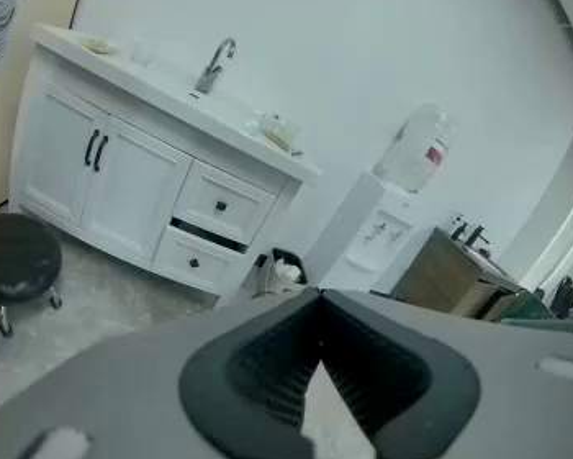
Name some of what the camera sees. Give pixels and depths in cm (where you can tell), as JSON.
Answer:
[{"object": "round black stool", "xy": [10, 256]}, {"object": "faucet", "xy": [205, 82], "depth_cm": 88.8}, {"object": "white sink cabinet", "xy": [128, 179], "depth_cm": 71.7}]

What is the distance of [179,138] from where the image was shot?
66.6 centimetres

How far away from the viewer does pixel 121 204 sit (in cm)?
75.9

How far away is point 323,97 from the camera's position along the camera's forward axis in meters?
1.05

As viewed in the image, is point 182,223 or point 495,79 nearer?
point 182,223

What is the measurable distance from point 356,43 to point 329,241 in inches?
40.75

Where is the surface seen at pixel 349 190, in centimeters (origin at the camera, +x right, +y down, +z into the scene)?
(35.0, -20.9, 133.5)

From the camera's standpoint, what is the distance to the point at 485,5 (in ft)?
2.62

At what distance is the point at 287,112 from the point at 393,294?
1.56 meters

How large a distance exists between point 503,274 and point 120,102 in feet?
7.90

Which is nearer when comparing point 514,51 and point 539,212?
point 514,51

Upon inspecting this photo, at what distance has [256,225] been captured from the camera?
2.825 ft

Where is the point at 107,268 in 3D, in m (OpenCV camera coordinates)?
(-0.754, 0.190, 0.967)

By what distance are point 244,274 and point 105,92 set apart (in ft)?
2.50

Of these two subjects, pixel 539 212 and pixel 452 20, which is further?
pixel 539 212

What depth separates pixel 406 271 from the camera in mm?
1774

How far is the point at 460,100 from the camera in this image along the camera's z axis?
1.11 meters

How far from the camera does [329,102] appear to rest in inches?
42.08
